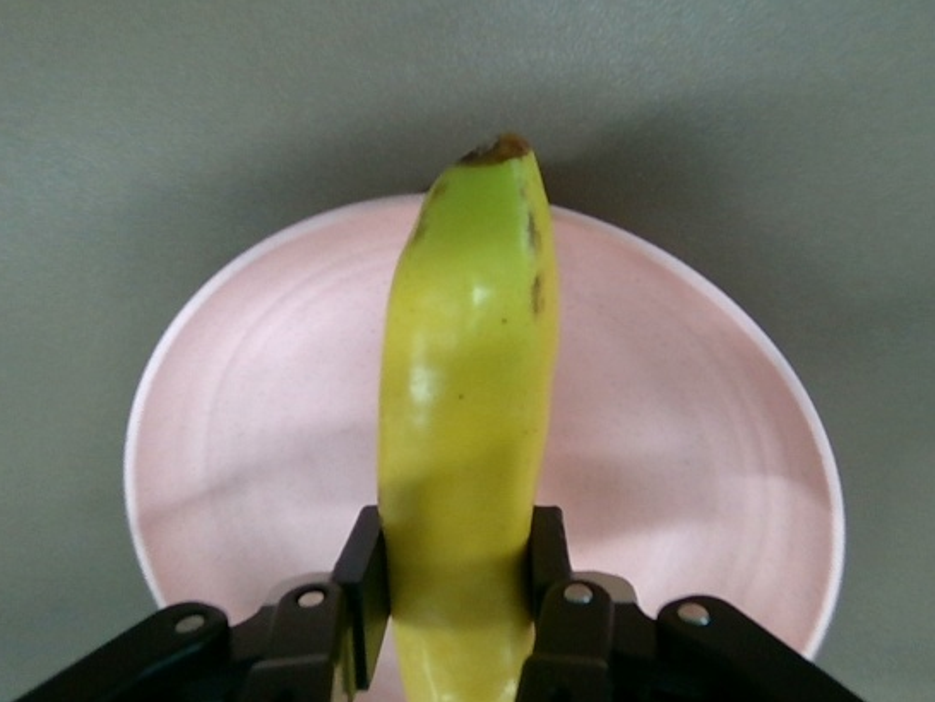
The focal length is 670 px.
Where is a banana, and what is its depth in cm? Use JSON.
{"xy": [471, 314], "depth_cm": 13.1}
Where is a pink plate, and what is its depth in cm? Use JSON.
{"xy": [692, 478], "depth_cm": 19.3}
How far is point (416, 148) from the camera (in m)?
0.179
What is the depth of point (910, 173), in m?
0.168
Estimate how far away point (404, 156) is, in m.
0.180
